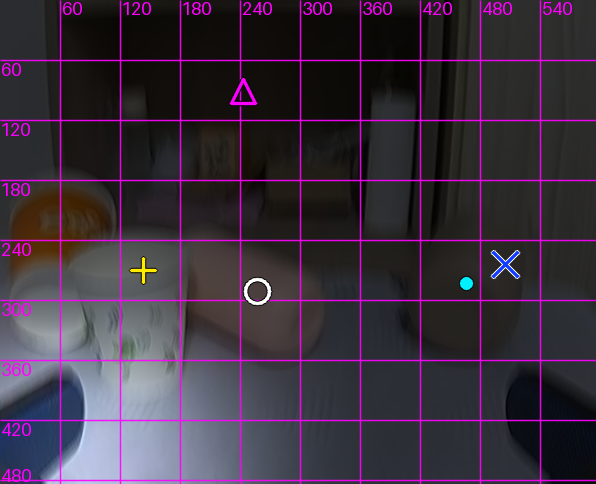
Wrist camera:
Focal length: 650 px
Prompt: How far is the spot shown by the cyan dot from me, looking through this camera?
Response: 40.3 cm or so.

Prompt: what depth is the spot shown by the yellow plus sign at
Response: Depth: 39.7 cm.

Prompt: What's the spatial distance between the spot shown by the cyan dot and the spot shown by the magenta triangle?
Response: Somewhere around 72.4 cm.

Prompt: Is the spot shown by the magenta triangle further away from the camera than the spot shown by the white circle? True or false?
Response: true

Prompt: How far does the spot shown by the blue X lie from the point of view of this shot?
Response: Roughly 41.0 cm from the viewpoint.

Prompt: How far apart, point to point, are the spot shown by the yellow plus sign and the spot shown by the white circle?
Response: About 7.2 cm apart.

